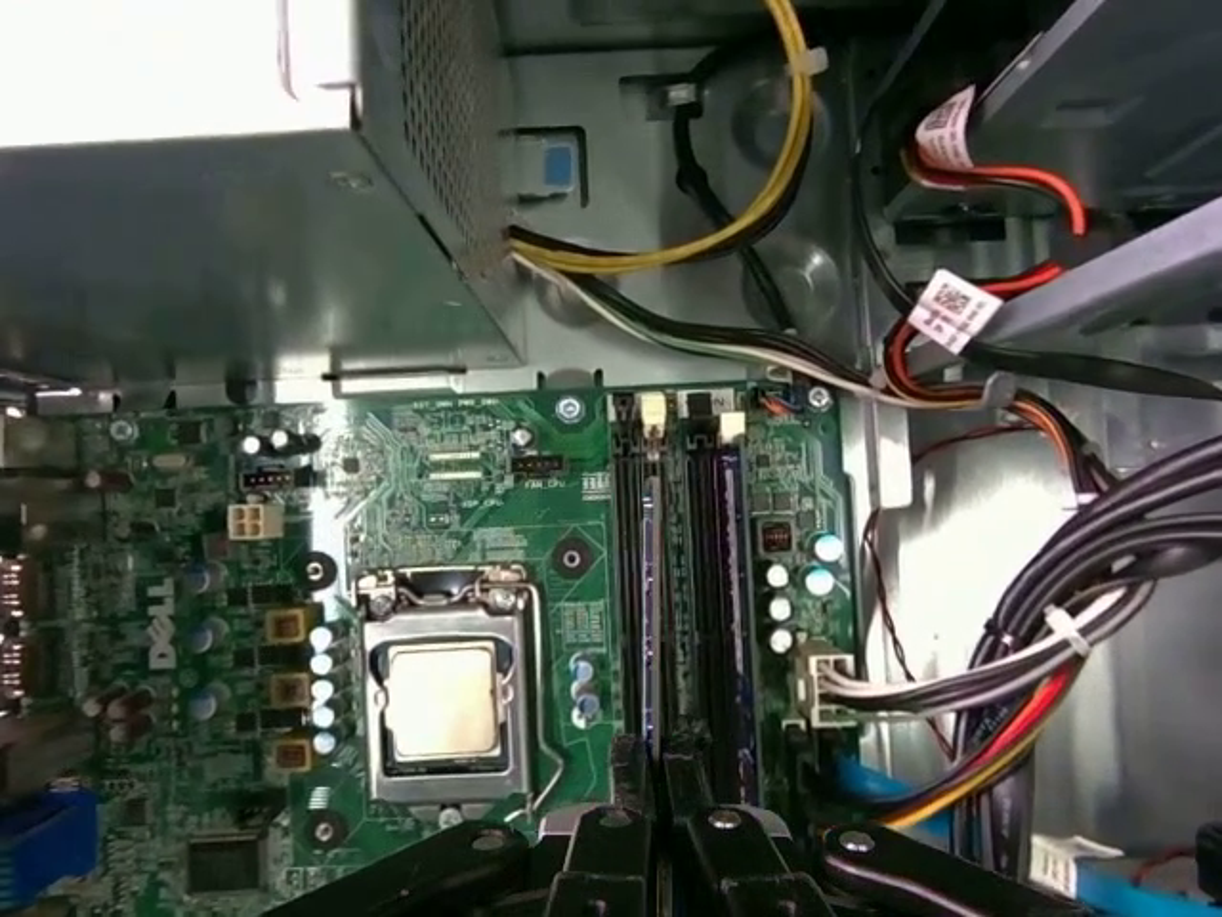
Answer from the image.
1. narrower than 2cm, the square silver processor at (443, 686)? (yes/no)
no
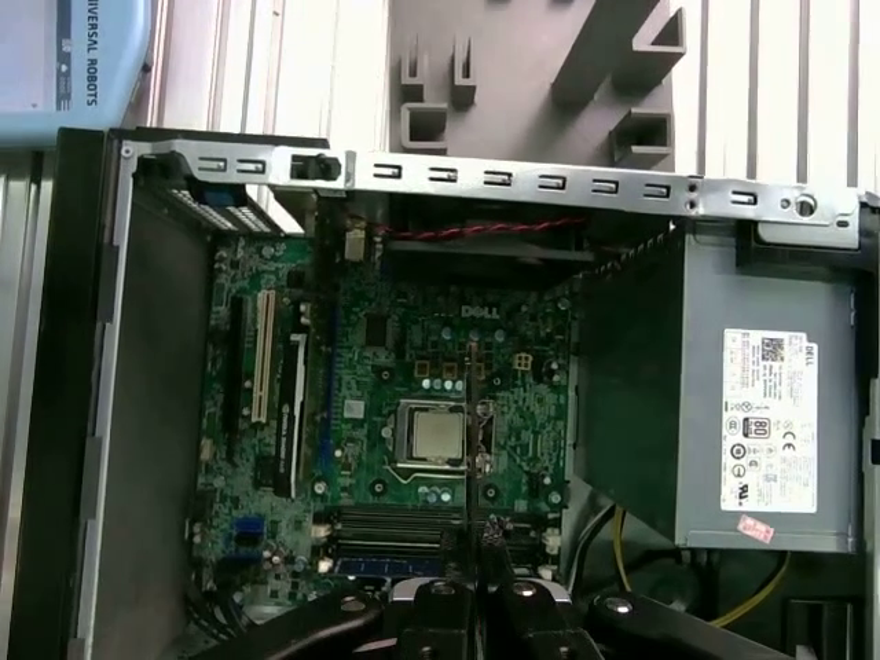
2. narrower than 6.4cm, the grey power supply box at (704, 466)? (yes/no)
no
